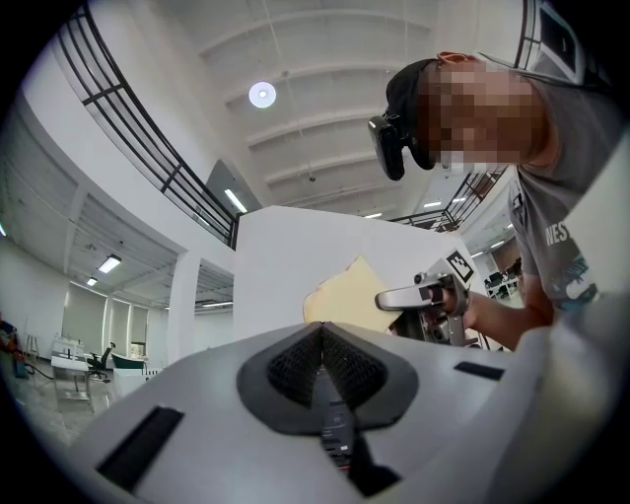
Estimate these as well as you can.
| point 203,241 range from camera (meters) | 1.85 |
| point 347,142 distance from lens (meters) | 4.38 |
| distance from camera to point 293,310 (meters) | 2.02 |
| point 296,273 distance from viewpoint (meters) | 2.25 |
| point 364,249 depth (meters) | 2.22 |
